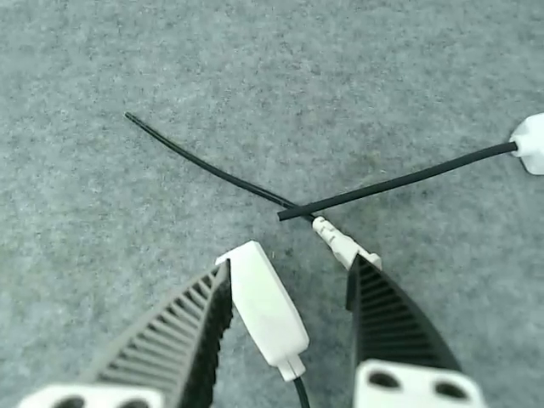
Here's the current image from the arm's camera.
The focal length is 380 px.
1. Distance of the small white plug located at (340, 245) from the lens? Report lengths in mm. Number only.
181
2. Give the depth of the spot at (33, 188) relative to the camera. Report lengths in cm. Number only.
21.3
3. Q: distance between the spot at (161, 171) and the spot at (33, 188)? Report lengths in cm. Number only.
7.0
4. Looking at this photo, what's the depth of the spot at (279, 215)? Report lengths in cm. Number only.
19.5
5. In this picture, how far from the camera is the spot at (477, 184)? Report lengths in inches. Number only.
8.2
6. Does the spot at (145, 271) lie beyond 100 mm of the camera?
Yes.
